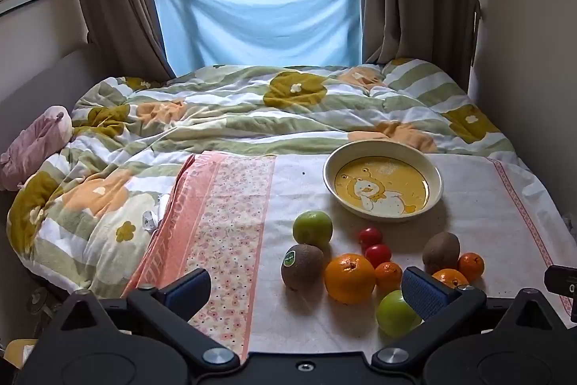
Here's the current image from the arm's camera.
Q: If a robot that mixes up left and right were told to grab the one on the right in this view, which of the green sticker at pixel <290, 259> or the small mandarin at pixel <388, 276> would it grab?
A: the green sticker
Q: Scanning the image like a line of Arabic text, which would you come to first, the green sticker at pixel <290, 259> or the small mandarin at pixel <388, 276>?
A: the small mandarin
